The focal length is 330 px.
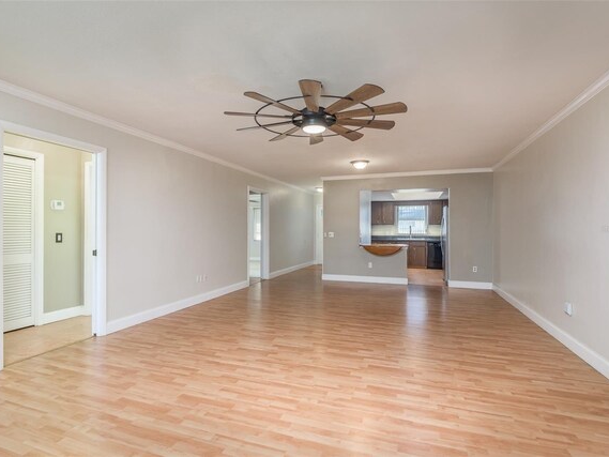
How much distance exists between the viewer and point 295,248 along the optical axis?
960 cm

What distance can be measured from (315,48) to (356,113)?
612 mm

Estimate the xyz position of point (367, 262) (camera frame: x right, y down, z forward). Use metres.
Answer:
(1.46, 0.80, 7.75)

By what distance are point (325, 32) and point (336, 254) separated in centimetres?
624

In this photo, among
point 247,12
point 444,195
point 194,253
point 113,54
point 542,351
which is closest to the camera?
point 247,12

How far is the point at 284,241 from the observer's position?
28.9ft

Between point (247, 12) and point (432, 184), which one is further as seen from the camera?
point (432, 184)

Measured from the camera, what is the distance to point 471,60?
2.41m

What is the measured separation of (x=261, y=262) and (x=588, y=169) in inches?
246

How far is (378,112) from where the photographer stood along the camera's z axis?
253cm

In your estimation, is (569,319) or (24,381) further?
(569,319)

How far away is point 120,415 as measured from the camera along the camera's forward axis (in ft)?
7.04

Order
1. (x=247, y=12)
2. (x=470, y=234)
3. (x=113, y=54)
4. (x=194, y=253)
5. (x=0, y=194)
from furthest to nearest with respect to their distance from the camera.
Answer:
1. (x=470, y=234)
2. (x=194, y=253)
3. (x=0, y=194)
4. (x=113, y=54)
5. (x=247, y=12)

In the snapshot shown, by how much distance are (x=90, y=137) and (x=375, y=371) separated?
3755 mm

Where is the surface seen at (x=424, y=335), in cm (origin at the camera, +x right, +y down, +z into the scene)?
(137, 122, 383)

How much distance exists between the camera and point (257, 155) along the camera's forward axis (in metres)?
5.50

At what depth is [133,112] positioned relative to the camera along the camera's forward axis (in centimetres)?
349

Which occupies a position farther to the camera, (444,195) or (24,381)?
(444,195)

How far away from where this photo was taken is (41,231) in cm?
421

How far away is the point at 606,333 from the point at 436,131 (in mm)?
2627

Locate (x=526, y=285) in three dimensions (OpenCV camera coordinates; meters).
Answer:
(3.14, 0.80, 4.79)

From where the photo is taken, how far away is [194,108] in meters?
3.35

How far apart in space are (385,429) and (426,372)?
38.1 inches
